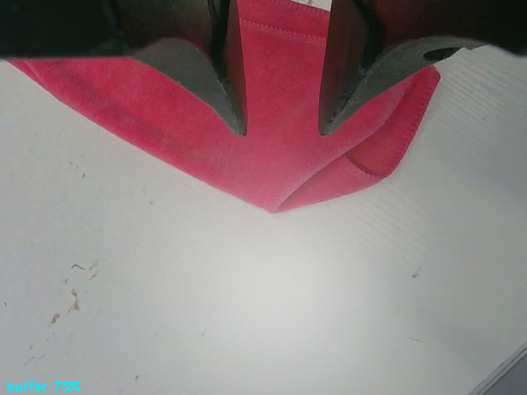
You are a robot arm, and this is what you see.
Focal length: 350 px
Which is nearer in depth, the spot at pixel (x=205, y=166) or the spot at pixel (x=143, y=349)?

I'd say the spot at pixel (x=205, y=166).

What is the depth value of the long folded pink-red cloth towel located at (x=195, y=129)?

I'd say 285 mm.

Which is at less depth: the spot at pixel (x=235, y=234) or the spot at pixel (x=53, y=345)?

Looks like the spot at pixel (x=235, y=234).

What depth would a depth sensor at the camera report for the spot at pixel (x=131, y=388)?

Close to 342 mm.

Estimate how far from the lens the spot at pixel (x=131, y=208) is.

It's 318 mm away.

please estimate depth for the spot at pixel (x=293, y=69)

It's 259 mm away.

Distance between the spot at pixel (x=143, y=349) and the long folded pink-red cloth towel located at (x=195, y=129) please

Just about 212 mm.

